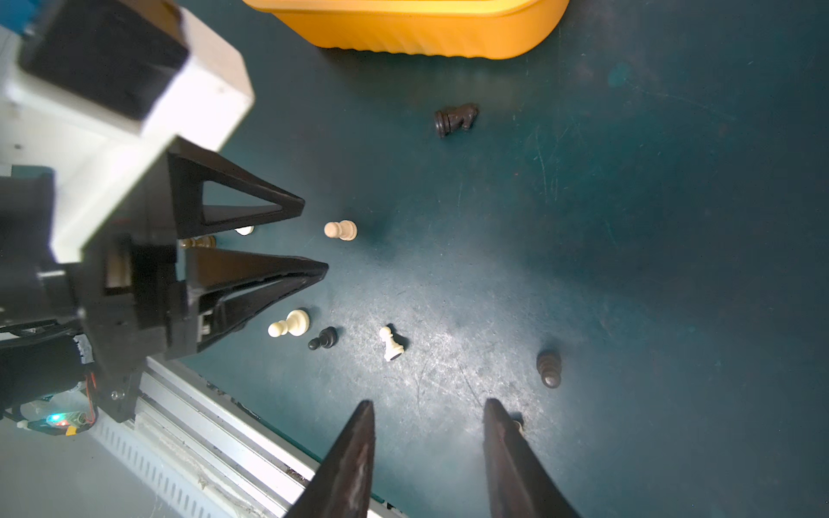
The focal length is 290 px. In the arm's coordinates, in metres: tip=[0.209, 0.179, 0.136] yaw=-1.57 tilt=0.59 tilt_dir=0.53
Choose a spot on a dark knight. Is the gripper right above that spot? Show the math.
Dark knight: pixel (454, 119)
Going straight down, the gripper lands at: (476, 334)
Offset right in the image ≈ -0.014 m
Offset up in the image ≈ 0.149 m
Image right, in the arm's axes = (cos(yaw), sin(yaw)) = (cos(-1.57), sin(-1.57)) = (0.001, -1.000)
Image up, in the arm's axes = (-sin(yaw), cos(yaw)) = (1.000, 0.001)
Move = offset right × image right + offset up × image up = -0.014 × (0.001, -1.000) + 0.149 × (1.000, 0.001) = (0.149, 0.014) m
New position = tip + move = (0.209, 0.179) + (0.149, 0.014) = (0.358, 0.193) m
Length of the move = √(0.149² + 0.014²) = 0.150 m
Lined up (within 0.02 m)? 0.150 ≥ 0.02, so no
